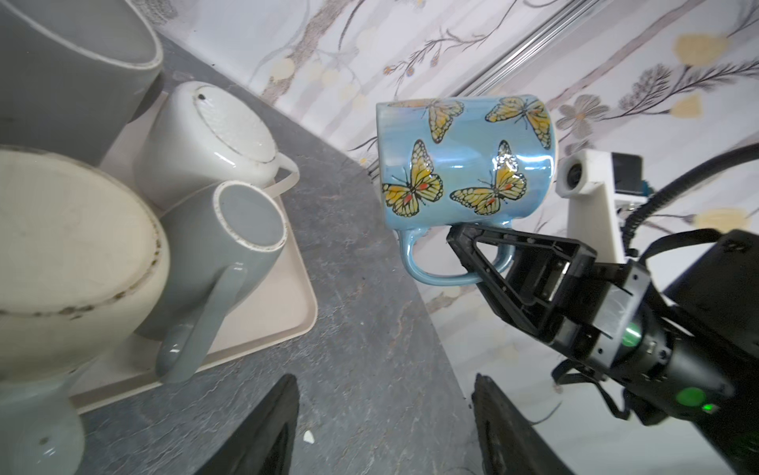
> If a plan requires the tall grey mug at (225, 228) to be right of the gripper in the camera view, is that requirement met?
No.
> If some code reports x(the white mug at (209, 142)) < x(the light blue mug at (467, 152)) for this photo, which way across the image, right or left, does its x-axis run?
Right.
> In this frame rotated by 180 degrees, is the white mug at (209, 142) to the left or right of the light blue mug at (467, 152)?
Right.
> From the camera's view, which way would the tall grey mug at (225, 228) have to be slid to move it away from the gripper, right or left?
Left.
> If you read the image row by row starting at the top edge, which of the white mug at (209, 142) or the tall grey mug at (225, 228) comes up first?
The white mug.
